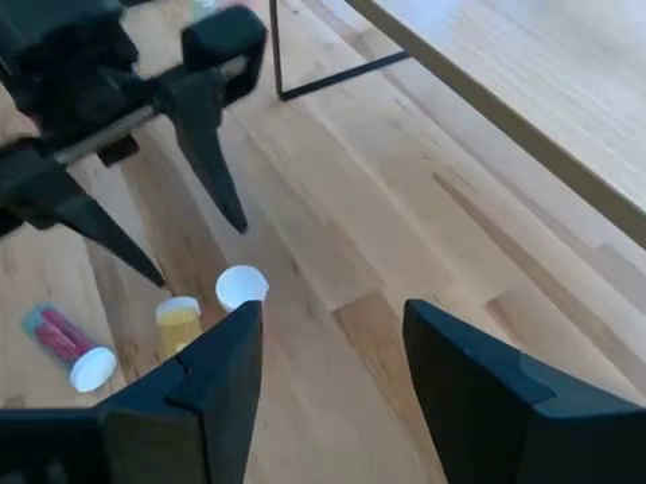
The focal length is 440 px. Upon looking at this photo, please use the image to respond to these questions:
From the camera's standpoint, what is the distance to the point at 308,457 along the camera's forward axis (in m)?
0.238

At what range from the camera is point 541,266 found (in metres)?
0.314

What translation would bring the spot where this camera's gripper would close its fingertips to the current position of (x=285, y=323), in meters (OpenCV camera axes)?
(-0.029, 0.034, 0.174)

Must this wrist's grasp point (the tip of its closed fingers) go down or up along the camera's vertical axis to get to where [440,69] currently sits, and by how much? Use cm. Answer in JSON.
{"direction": "up", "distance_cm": 10.1}

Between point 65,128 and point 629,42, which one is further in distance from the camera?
point 629,42

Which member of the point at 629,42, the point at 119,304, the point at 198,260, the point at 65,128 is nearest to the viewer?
the point at 65,128

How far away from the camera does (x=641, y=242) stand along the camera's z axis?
15.6cm

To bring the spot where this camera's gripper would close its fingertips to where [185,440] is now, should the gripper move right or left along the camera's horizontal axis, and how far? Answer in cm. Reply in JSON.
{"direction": "left", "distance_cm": 2.1}

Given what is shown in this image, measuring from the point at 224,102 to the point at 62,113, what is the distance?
9.0 centimetres

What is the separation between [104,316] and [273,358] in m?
0.118

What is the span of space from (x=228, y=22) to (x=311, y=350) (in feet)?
0.644

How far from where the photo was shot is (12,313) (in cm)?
28.1

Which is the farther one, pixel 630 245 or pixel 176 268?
pixel 630 245

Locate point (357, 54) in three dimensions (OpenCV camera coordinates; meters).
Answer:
(0.035, -0.197, 0.460)

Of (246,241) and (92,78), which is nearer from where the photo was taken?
(92,78)

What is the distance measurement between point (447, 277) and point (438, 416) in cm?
22.8

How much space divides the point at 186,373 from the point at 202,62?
0.667 ft

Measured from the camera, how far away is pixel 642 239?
155 millimetres

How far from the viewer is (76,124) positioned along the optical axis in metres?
0.196

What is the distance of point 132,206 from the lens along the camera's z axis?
0.336 metres

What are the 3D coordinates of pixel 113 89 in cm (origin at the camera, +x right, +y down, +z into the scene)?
(-10.1, -7.3, 20.4)

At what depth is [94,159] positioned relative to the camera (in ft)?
1.201

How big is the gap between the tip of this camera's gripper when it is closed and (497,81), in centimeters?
14.2

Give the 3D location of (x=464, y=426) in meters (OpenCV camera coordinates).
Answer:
(0.025, 0.032, 0.077)

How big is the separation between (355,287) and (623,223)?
168mm

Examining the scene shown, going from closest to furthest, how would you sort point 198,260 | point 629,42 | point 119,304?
1. point 629,42
2. point 119,304
3. point 198,260

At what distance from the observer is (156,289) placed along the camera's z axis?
0.968 ft
